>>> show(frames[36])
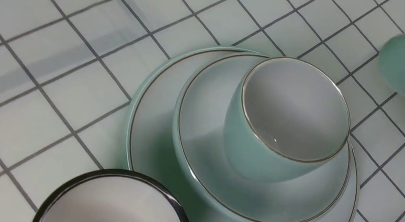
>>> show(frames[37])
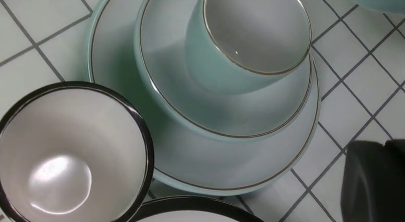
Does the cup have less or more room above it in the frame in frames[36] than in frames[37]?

More

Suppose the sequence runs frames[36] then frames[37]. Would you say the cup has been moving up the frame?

Yes

